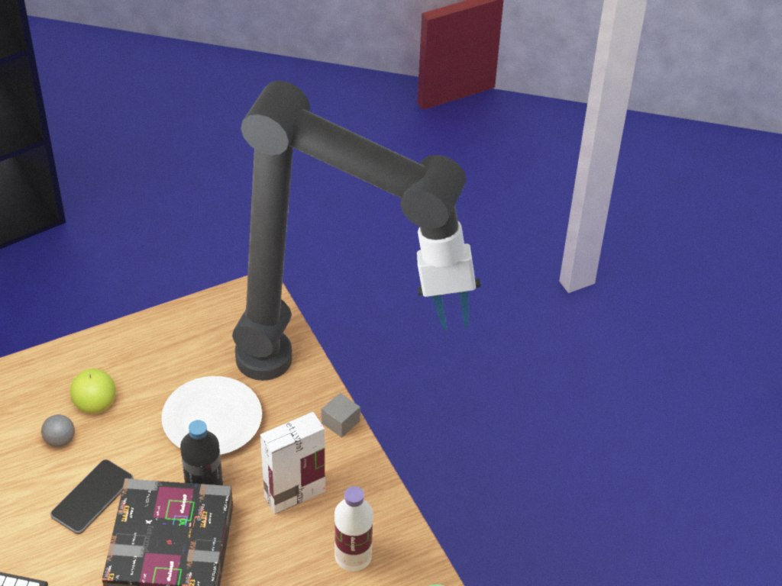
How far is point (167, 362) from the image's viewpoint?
276.0 centimetres

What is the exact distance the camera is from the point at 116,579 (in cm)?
238.5

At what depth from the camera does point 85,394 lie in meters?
2.627

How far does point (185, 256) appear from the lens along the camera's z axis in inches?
158.61

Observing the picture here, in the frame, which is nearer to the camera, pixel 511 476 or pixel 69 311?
pixel 511 476

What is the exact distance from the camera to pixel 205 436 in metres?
2.473

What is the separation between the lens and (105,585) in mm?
2398

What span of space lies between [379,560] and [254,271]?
520 millimetres

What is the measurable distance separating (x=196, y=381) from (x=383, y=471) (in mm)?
376

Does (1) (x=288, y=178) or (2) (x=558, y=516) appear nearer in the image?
(1) (x=288, y=178)

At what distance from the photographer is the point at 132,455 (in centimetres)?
262.0

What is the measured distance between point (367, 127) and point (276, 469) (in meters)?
2.080

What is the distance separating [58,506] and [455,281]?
760 millimetres

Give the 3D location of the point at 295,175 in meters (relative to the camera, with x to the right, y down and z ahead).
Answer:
(-0.266, -0.325, 4.246)

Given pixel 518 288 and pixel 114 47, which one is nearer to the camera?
pixel 518 288

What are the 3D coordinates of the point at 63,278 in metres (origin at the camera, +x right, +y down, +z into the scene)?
(-0.849, -0.039, 3.967)

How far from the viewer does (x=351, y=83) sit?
4517mm

